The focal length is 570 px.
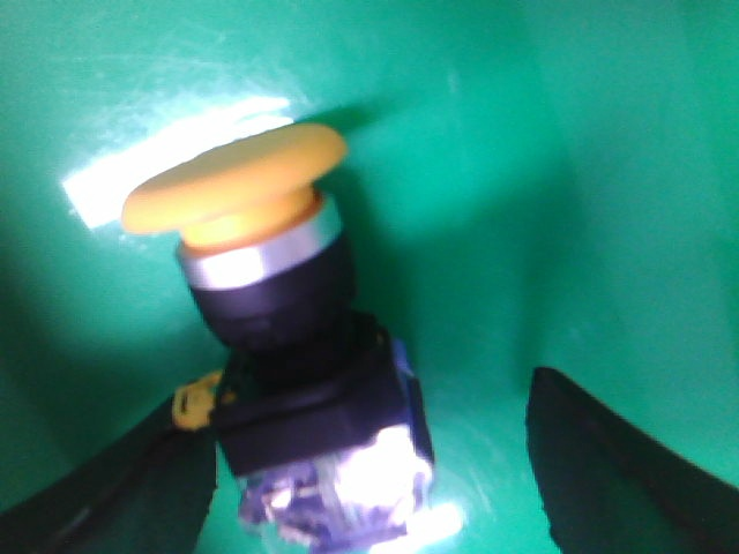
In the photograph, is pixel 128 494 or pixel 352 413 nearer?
pixel 128 494

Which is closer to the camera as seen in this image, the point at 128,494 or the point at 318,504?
the point at 128,494

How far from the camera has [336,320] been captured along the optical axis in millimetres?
105

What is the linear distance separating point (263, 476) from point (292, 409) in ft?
0.049

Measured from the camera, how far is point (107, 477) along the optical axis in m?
0.079

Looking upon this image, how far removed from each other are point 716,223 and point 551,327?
1.61 inches

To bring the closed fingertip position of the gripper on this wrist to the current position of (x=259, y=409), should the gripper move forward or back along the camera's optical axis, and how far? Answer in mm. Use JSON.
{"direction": "back", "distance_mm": 17}

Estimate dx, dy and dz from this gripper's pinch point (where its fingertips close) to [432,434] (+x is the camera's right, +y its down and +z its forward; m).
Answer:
(0.013, 0.009, 0.021)

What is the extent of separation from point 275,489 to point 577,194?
0.278 ft

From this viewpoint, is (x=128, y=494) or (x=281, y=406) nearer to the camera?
(x=128, y=494)

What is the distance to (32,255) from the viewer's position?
0.401 ft

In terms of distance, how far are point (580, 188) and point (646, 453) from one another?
0.058 metres

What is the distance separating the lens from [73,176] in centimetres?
11.8

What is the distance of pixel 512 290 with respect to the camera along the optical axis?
0.127 m

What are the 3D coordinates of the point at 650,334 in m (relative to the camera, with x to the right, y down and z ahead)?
(0.065, 0.016, 0.131)

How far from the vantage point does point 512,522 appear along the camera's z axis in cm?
14.5

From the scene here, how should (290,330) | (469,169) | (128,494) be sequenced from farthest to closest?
(469,169) > (290,330) > (128,494)

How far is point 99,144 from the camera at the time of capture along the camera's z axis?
116 millimetres

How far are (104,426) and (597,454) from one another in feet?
0.353

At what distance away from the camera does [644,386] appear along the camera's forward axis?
0.442 ft

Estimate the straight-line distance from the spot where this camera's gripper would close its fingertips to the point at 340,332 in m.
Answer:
0.023

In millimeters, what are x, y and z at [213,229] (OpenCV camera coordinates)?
(-25, -6, 94)

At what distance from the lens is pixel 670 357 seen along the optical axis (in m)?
0.133

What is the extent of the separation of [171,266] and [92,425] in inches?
1.75

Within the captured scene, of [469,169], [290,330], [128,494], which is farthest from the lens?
[469,169]

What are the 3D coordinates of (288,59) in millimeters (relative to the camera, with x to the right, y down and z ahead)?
(-15, -40, 112)

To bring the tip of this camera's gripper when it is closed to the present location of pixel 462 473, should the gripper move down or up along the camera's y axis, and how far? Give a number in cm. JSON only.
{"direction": "down", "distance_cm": 2.0}
